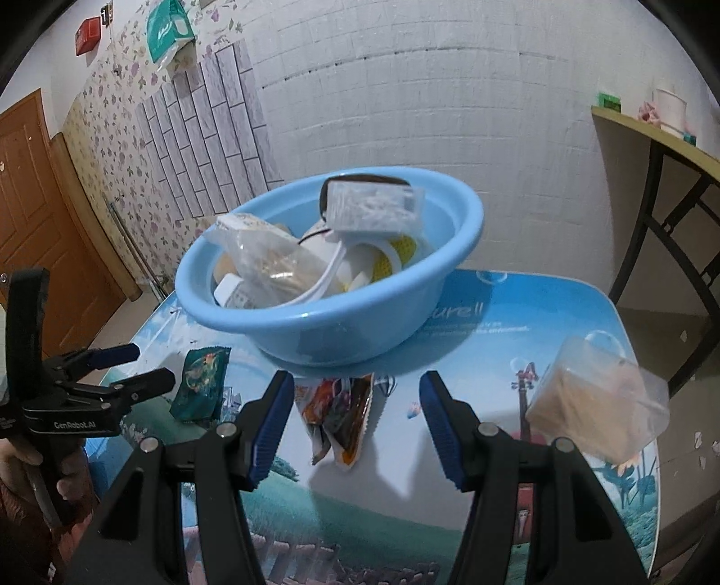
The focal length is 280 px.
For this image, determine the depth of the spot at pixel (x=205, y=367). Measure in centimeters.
Around 22.1cm
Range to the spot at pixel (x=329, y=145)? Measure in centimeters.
Around 66.7cm
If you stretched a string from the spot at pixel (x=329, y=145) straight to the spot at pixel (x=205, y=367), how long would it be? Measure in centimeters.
Around 66.9cm
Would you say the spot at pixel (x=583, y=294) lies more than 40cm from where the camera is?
No
